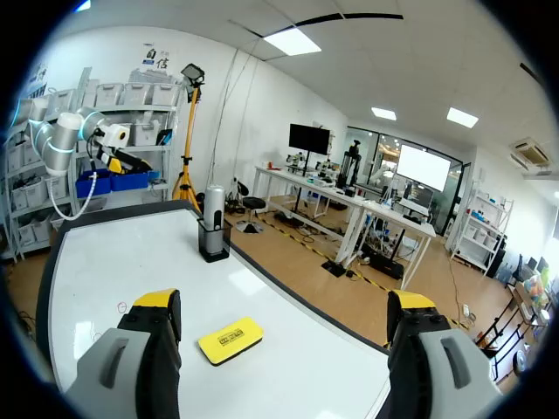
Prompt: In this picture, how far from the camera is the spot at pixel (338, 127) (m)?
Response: It's 5.05 m away.

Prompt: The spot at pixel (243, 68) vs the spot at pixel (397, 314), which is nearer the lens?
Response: The spot at pixel (397, 314) is closer.

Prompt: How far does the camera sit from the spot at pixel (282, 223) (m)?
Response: The depth is 2.79 m.

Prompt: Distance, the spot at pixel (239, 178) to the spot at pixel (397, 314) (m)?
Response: They're about 3.18 m apart.

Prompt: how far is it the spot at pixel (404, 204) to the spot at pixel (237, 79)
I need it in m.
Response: ~2.89 m

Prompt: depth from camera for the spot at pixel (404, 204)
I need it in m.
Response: I'd say 1.60 m.

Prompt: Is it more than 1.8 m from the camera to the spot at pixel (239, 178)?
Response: Yep

